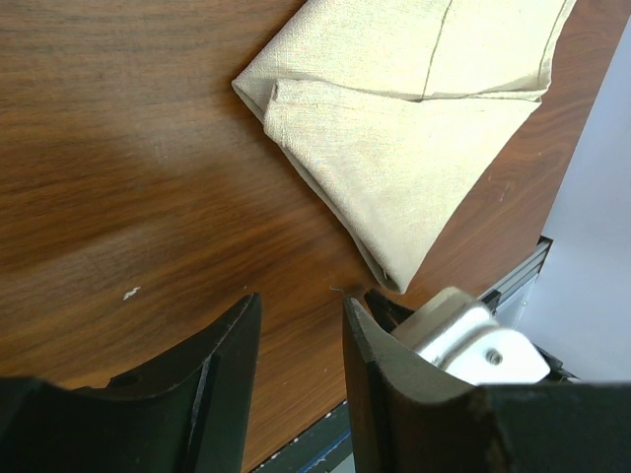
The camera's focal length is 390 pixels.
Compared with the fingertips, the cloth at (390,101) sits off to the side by 5.2 cm to the right.
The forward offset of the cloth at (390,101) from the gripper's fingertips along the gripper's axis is 14.2 cm.
